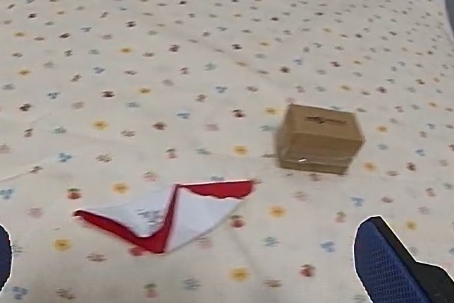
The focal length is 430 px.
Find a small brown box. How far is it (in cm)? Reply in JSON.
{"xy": [315, 138], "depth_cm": 24.0}
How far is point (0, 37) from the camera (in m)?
0.327
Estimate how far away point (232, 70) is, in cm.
32.6
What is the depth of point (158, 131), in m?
0.268
